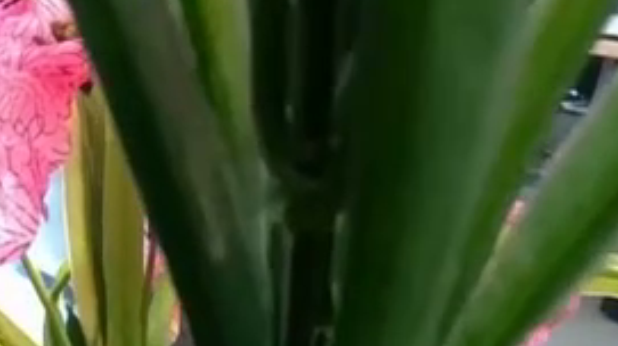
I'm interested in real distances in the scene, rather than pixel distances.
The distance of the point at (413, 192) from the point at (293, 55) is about 0.015 m.
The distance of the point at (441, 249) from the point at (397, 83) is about 0.015 m.
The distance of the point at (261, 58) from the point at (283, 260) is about 0.018 m.
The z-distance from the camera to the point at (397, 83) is 0.059 m.
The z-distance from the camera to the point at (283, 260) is 0.068 m.
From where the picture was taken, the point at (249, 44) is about 0.065 m away.
